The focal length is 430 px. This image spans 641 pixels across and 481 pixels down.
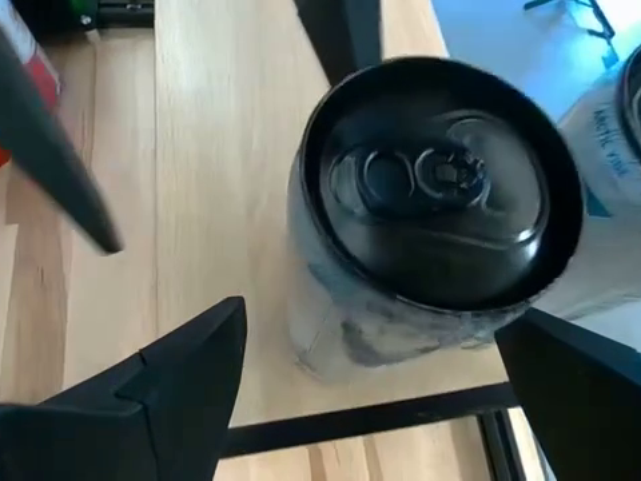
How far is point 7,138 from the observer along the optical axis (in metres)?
0.090

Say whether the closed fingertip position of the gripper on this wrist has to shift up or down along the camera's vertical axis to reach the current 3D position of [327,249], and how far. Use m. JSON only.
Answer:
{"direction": "up", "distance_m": 0.017}

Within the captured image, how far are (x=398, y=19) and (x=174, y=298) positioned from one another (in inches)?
9.55

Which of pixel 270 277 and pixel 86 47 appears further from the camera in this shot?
pixel 86 47

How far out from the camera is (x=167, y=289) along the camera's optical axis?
22.2 cm

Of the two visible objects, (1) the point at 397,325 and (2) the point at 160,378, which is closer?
(2) the point at 160,378

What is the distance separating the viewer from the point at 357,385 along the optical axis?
19.8 centimetres

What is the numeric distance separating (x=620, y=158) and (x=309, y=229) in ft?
0.221

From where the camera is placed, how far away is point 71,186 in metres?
0.096

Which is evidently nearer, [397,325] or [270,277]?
[397,325]

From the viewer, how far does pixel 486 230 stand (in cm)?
8.0

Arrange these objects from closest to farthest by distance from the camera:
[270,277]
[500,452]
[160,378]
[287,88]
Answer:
1. [160,378]
2. [270,277]
3. [287,88]
4. [500,452]

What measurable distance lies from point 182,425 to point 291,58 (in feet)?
0.849

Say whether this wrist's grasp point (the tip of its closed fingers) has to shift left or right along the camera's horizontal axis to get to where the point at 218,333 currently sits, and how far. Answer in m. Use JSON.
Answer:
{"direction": "left", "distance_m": 0.036}

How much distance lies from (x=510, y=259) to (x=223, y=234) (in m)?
0.178

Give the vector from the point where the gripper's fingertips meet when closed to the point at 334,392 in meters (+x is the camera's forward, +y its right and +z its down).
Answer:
(0.098, -0.009, 0.054)

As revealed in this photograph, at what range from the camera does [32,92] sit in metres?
0.099

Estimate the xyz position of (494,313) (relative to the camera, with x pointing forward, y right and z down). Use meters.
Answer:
(0.075, 0.031, 0.013)

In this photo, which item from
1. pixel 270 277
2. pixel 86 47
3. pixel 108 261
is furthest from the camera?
pixel 86 47

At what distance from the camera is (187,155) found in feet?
0.821

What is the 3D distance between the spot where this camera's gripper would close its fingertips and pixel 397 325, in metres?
0.020

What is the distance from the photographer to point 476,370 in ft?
0.656

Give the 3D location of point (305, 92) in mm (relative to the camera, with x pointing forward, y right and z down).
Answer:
(272, -9, -93)

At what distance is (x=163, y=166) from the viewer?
0.247 metres

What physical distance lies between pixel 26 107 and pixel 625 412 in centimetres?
12.3

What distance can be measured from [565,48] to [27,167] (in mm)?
2121

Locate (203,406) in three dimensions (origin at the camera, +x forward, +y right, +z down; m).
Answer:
(0.079, -0.021, 0.030)
